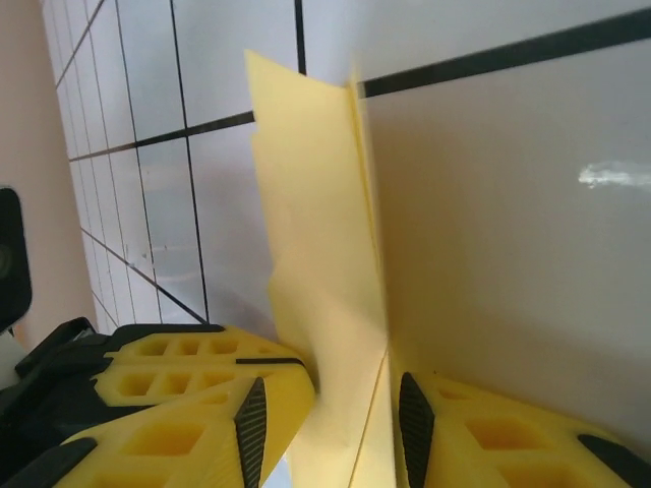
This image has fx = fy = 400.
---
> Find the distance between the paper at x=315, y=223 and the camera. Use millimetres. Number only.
120
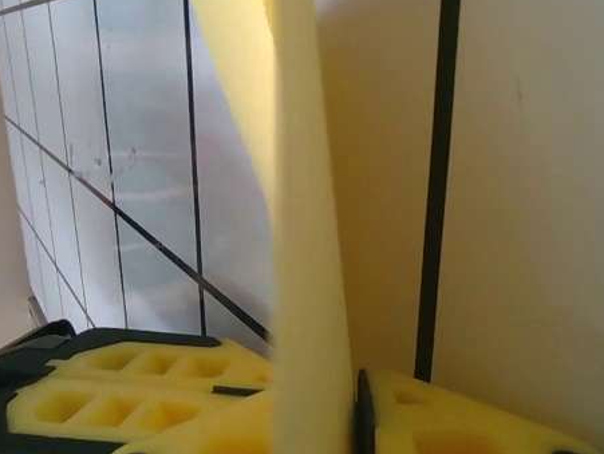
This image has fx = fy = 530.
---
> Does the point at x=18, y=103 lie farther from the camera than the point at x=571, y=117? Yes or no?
Yes.
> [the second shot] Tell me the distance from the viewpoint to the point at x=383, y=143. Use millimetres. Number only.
93
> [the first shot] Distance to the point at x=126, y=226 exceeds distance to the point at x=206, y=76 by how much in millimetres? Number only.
178
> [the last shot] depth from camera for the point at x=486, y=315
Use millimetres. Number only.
81
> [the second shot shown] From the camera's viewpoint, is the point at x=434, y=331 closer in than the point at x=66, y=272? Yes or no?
Yes.
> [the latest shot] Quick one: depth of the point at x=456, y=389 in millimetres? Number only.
90
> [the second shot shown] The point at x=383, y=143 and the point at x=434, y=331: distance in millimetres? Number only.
34
